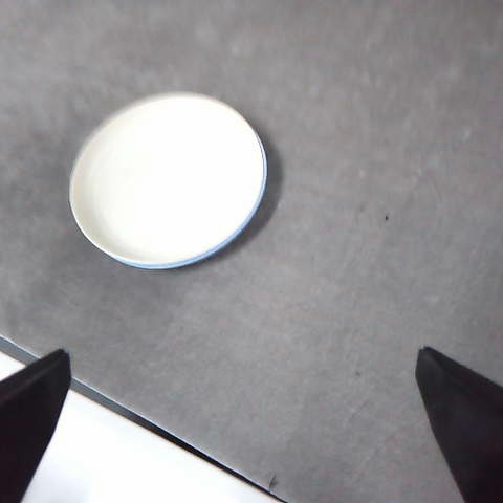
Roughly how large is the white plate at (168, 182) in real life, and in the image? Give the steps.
Real span ≈ 20.1 cm
Edge pixels: (100, 248), (236, 112)
Span in pixels = sqrt((236 - 100)^2 + (248 - 112)^2) = 192 px
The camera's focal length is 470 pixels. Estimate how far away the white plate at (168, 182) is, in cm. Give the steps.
Distance from the camera = focal length * real span / span in pixels = 470 * 20.1 / 192 = 49.2 cm
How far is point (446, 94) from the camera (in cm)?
49.1
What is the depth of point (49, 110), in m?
0.62
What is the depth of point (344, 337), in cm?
40.2
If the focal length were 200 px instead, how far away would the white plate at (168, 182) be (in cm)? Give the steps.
Distance from the camera = focal length * real span / span in pixels = 200 * 20.1 / 192 = 20.9 cm
